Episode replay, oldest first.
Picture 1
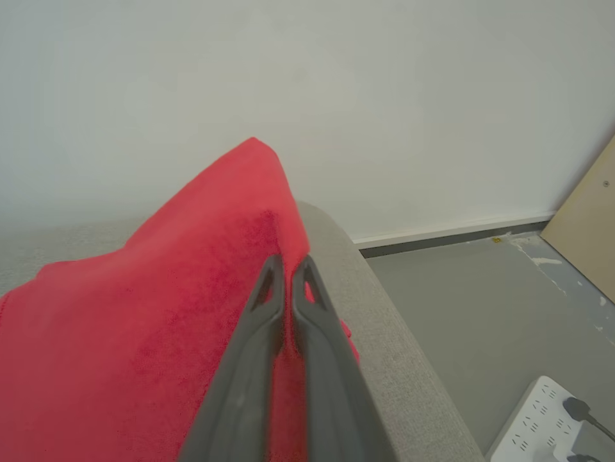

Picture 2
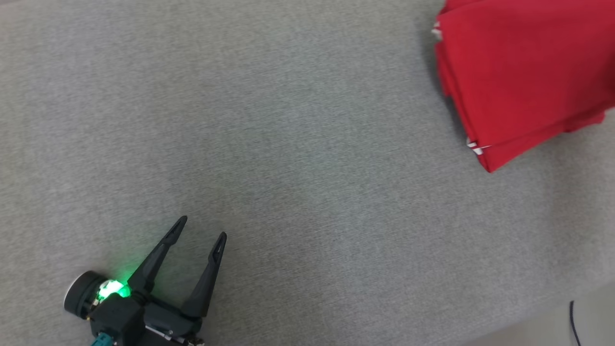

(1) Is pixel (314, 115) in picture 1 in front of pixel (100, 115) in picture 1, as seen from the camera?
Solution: No
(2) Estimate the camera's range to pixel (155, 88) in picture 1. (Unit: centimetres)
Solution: 39
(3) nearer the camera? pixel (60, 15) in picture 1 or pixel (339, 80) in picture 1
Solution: pixel (60, 15) in picture 1
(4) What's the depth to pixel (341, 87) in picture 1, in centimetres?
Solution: 45
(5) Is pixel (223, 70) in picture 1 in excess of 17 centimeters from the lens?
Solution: Yes
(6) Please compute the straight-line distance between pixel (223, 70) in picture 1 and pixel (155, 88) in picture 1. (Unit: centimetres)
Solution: 9
